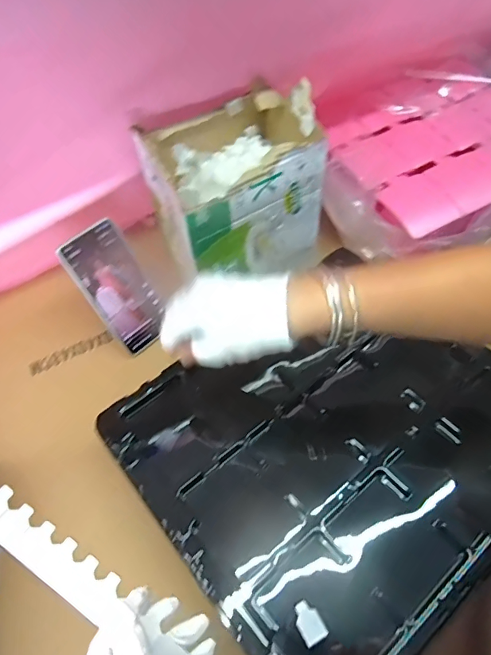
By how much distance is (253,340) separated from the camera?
1.255 feet

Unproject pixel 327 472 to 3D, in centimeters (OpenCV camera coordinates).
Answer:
(10.8, 19.1, 60.2)

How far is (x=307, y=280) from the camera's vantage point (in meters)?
0.370

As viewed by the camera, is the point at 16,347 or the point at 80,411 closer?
the point at 80,411

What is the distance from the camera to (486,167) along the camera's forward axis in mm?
663

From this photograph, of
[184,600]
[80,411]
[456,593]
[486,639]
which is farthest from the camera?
[80,411]

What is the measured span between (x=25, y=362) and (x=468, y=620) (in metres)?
0.573

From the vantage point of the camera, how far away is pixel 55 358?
0.622m

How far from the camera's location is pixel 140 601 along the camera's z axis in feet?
1.081

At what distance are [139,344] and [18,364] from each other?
0.559 ft

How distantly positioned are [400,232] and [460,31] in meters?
0.537

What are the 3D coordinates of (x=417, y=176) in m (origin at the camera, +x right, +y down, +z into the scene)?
(0.247, -0.216, 0.654)

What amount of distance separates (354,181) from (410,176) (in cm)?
8.0

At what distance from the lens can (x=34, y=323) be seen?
659 mm

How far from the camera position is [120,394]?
0.586 metres

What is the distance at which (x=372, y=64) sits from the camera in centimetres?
84.7

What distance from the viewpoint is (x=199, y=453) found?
48.1 cm

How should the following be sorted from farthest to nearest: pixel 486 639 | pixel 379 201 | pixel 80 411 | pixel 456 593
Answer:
1. pixel 379 201
2. pixel 80 411
3. pixel 456 593
4. pixel 486 639

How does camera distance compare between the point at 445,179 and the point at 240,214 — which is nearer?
the point at 240,214

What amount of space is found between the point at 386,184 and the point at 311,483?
0.424 meters

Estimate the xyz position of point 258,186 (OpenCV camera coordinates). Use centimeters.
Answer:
(1.4, -15.3, 49.6)

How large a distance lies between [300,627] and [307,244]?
1.440 ft
